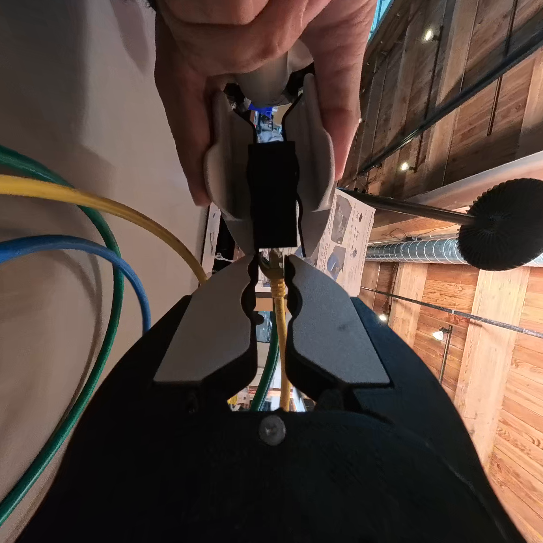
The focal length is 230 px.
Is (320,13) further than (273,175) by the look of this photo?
No

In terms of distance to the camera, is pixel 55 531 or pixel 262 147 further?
pixel 262 147

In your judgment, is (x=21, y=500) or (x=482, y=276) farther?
(x=482, y=276)

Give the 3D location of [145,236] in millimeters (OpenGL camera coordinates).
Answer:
(-122, 34, -221)

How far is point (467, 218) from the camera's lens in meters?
0.998

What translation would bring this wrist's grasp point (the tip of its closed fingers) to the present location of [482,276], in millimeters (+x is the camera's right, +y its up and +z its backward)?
(2066, -54, -2091)

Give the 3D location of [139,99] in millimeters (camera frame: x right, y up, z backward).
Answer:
(-102, 134, -177)

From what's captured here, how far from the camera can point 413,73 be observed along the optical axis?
4.357m

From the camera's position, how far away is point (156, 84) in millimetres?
98

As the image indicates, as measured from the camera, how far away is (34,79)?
9.7 cm

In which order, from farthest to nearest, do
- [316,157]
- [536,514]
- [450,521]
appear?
[536,514] → [316,157] → [450,521]

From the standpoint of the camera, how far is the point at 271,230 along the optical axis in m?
0.123

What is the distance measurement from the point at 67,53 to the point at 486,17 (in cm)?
527.7

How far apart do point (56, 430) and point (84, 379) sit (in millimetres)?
30

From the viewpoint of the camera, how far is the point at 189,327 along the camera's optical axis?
0.080 meters

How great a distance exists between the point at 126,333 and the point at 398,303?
3814 mm

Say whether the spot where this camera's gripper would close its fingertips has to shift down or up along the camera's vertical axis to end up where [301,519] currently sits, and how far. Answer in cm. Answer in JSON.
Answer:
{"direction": "down", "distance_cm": 5.0}

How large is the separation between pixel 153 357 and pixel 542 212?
137.7 cm

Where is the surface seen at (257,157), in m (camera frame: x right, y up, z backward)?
(-0.007, 0.059, -0.118)

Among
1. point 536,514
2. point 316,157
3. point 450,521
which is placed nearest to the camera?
point 450,521

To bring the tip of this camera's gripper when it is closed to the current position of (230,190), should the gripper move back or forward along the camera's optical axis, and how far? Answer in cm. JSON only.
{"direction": "back", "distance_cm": 1.9}

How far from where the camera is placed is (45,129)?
4.13 inches

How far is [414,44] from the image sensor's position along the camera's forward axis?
14.147ft

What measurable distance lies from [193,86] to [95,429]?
12.3 cm

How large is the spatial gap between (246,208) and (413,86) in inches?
238.58

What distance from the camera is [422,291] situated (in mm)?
3398

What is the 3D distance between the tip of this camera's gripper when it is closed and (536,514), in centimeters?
343.9
